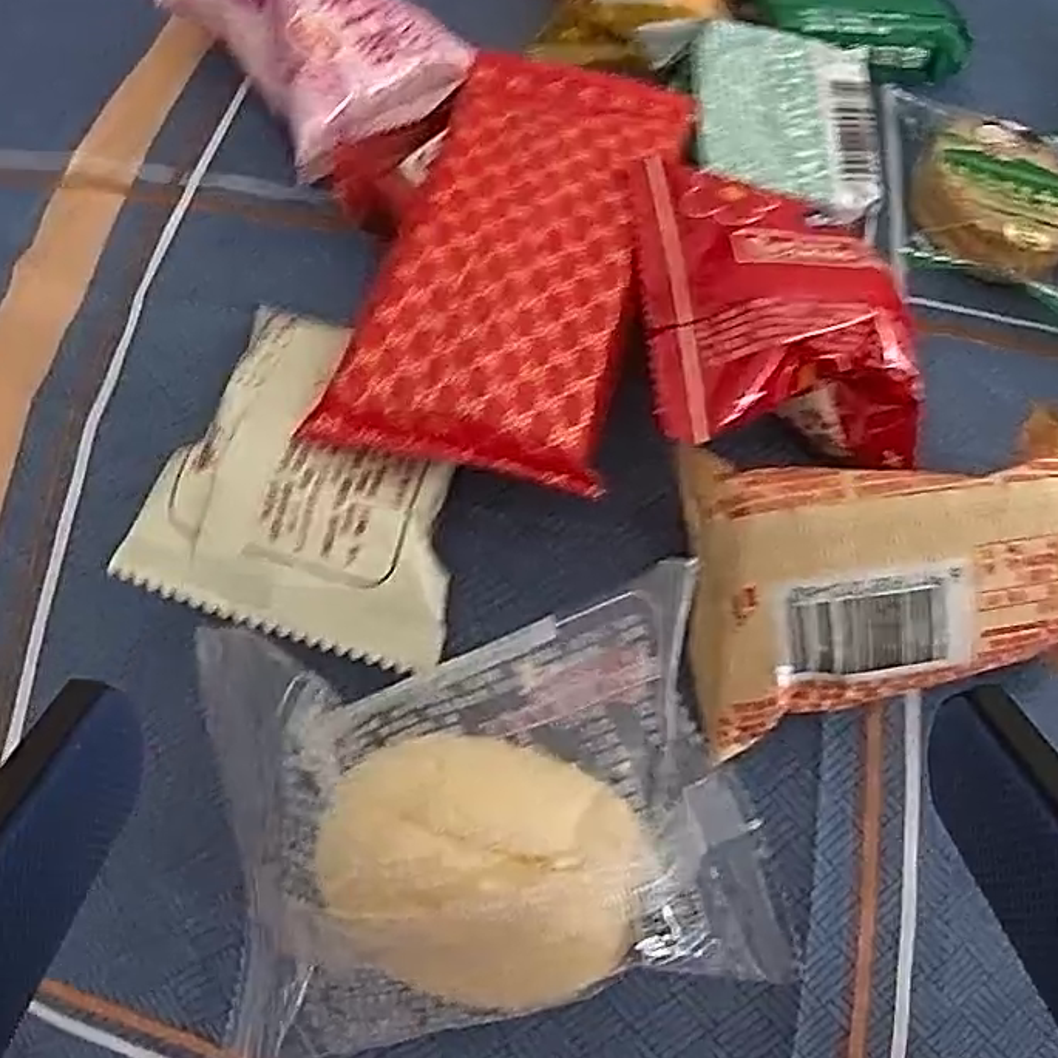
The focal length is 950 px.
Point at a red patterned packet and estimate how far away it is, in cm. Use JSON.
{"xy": [766, 311], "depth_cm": 18.3}
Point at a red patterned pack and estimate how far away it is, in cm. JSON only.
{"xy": [484, 352], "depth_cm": 19.1}
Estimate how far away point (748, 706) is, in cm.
17.3
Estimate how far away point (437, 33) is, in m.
0.253
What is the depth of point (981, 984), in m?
0.161
